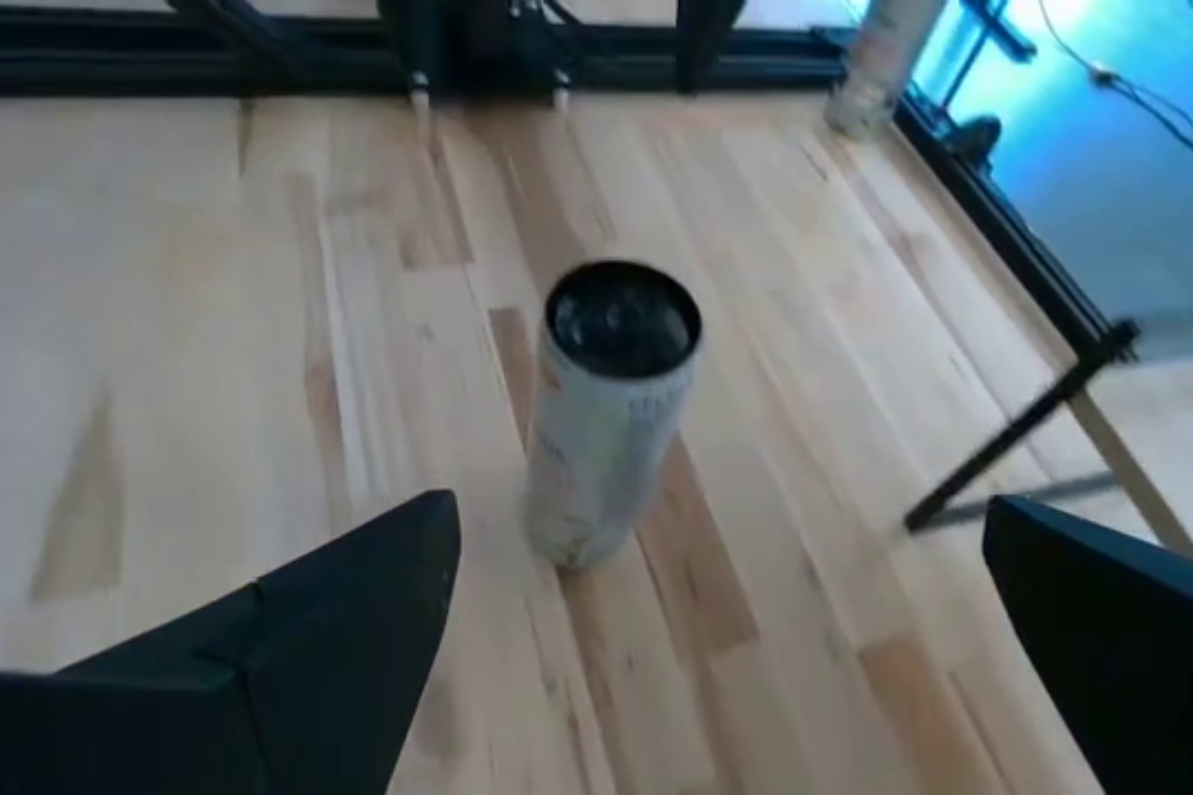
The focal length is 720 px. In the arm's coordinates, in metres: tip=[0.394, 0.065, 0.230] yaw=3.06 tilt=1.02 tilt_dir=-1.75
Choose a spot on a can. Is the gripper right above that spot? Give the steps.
Can: at (599, 420)
Where the gripper would land: (600, 787)
Gap right in the picture ≈ -0.018 m
Gap up in the picture ≈ 0.093 m
Picture right, in the arm's axes = (cos(yaw), sin(yaw)) = (cos(3.06), sin(3.06)) = (-0.997, 0.082)
Picture up, in the arm's axes = (-sin(yaw), cos(yaw)) = (-0.082, -0.997)
Move = gap right × picture right + gap up × picture up = -0.018 × (-0.997, 0.082) + 0.093 × (-0.082, -0.997) = (0.010, -0.094) m
Goal = tip + move = (0.394, 0.065) + (0.010, -0.094) = (0.404, -0.029) m
Distance to move = √(0.010² + (-0.094)²) = 0.095 m
Lined up (within 0.02 m)? 0.095 ≥ 0.02, so no
